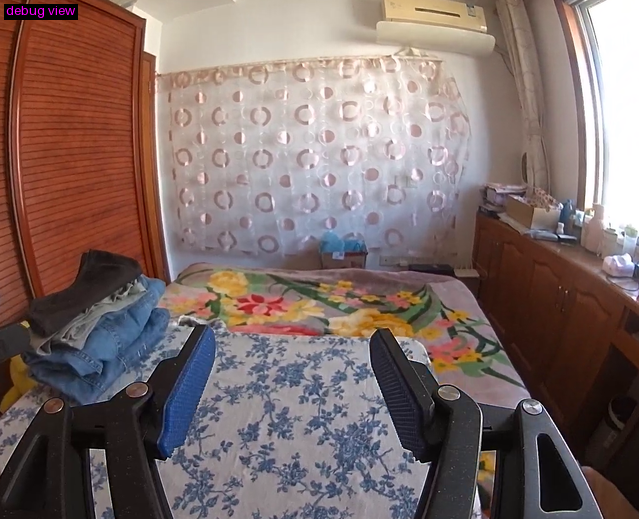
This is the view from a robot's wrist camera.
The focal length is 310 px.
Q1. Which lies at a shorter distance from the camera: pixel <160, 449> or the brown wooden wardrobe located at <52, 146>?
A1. pixel <160, 449>

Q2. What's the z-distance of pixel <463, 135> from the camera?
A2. approx. 75.1 in

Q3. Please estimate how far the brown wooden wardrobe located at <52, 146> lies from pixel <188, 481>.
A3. approx. 42.8 in

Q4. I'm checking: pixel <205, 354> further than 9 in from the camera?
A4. nope

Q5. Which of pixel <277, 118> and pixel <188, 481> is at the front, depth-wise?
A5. pixel <188, 481>

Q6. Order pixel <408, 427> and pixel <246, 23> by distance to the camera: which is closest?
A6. pixel <408, 427>

